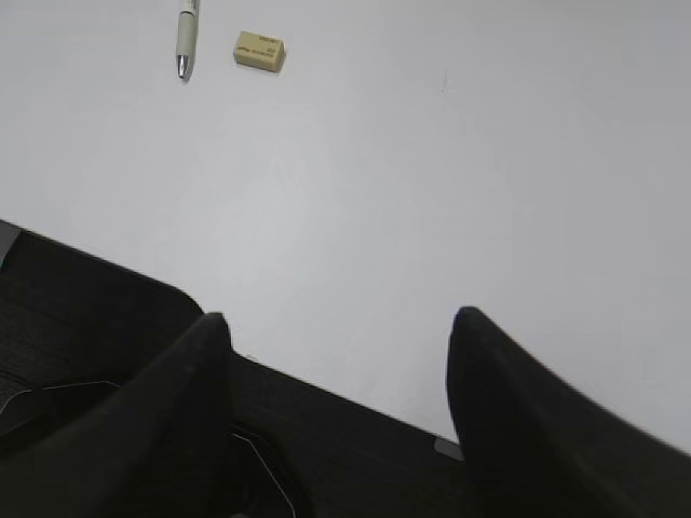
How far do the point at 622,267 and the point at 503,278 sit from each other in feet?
0.251

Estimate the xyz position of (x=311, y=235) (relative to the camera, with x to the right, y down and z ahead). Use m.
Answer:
(-0.024, -0.002, 0.348)

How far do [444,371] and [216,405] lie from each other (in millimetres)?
234

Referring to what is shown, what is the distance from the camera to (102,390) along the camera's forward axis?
87.4 cm

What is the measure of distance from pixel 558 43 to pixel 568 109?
0.057 metres

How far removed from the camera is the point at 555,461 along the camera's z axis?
2.66 inches

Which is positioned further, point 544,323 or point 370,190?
point 370,190

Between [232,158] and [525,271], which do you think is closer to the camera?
[525,271]

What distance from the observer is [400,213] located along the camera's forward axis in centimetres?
35.3

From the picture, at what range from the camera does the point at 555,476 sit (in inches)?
2.66

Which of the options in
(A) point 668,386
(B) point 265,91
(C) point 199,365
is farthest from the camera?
(B) point 265,91

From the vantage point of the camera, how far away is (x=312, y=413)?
3.285ft

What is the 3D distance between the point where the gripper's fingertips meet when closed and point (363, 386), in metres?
0.205

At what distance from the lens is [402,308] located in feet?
1.088

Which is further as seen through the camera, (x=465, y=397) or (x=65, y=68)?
(x=65, y=68)

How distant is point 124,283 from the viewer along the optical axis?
1.052m

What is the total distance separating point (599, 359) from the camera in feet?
1.055

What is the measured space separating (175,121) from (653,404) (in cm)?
35.6

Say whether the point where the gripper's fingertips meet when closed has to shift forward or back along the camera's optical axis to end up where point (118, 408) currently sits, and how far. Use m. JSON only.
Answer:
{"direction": "back", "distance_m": 0.041}

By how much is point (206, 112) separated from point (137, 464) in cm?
34.0

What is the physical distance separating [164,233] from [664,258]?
0.324 meters

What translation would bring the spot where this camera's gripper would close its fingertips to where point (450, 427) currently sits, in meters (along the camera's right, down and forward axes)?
(0.061, 0.084, 0.188)

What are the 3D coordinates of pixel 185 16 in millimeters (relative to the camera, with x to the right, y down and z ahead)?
(-119, -164, 394)

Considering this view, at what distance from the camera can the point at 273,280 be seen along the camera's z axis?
33.8cm

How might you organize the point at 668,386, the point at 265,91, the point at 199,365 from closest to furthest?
the point at 199,365 < the point at 668,386 < the point at 265,91

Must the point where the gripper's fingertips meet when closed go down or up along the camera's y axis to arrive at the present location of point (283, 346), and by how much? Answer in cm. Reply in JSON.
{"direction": "down", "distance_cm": 4.0}

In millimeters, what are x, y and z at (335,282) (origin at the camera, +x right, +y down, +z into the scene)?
(-8, 27, 337)
